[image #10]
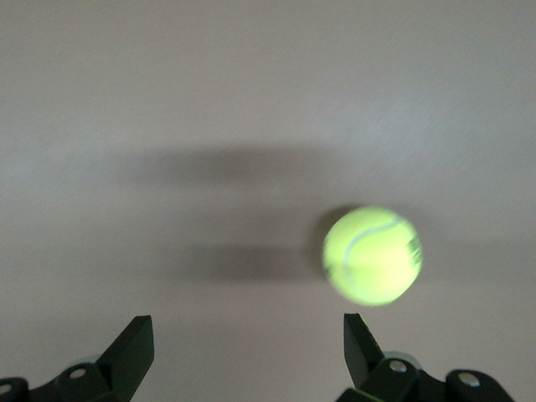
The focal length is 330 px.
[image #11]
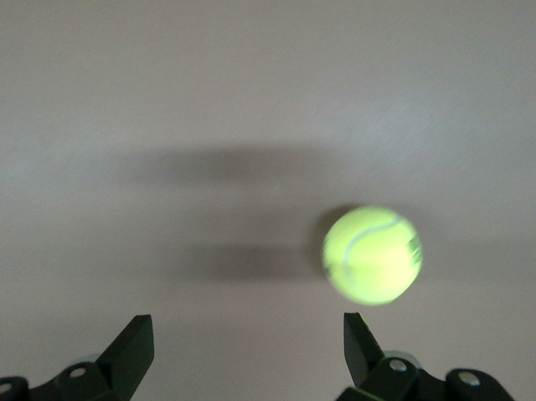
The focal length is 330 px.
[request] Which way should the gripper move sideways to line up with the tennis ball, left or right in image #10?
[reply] Right.
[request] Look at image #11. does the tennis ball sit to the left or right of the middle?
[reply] Right.
